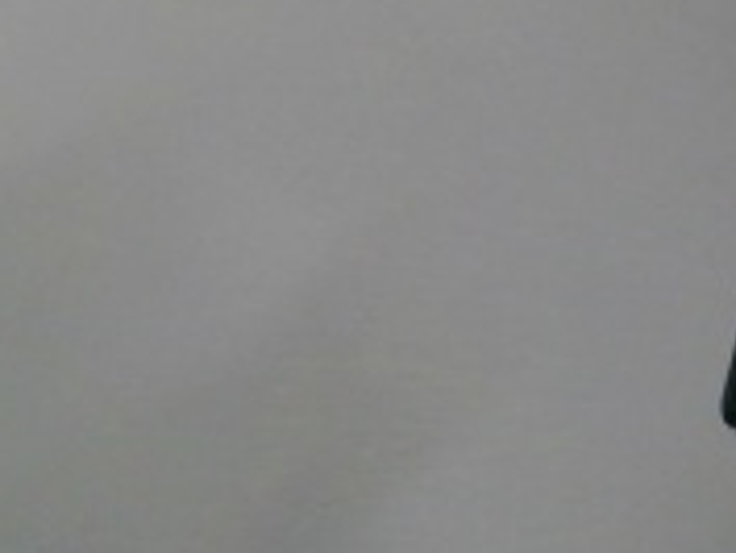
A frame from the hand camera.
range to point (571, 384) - 0.214 metres.
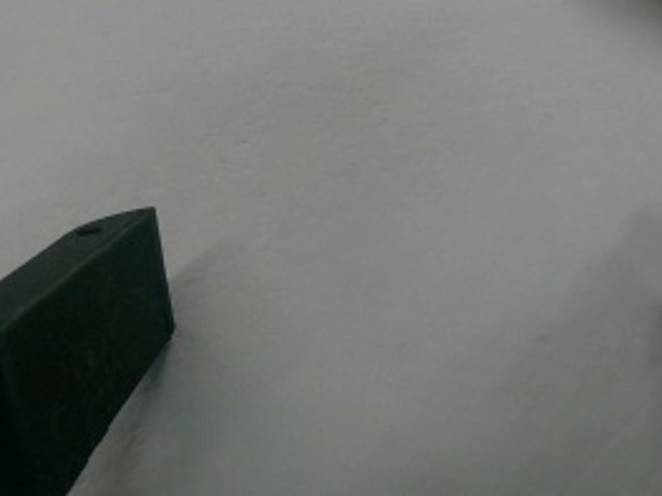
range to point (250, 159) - 0.115 metres.
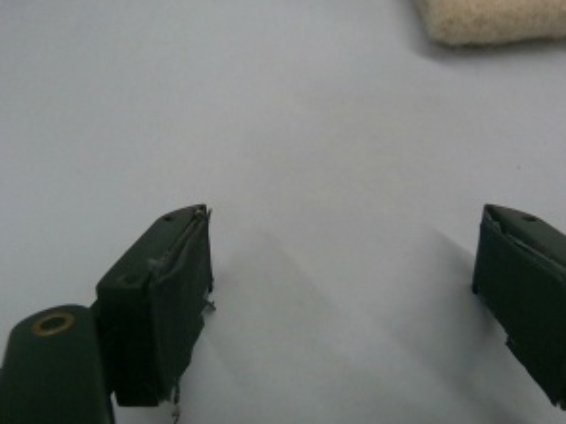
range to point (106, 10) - 0.167 metres.
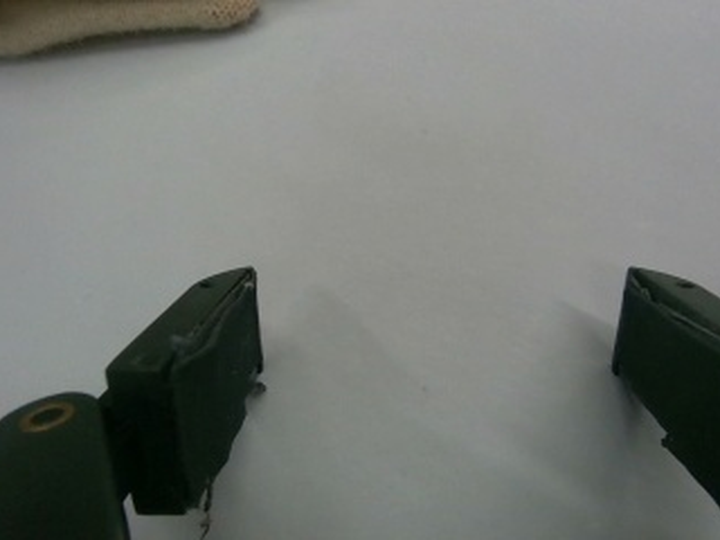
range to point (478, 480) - 0.092 metres.
